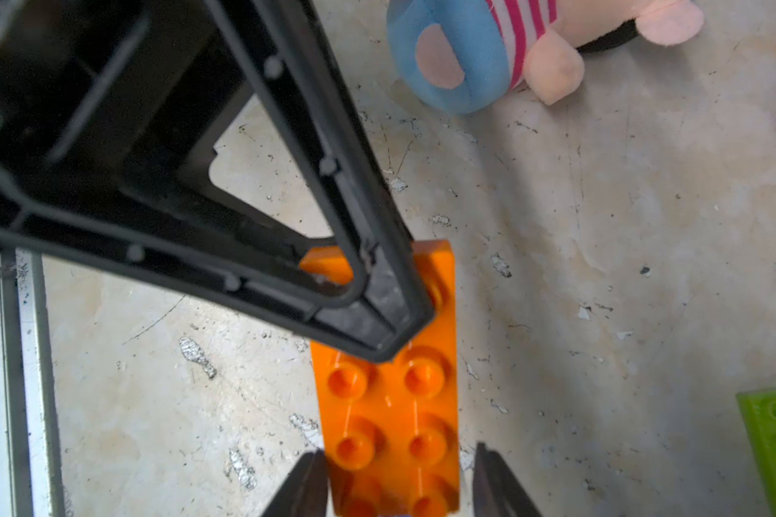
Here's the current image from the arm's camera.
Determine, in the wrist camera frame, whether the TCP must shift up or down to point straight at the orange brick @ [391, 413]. Up.
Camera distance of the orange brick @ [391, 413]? 3.1 inches.
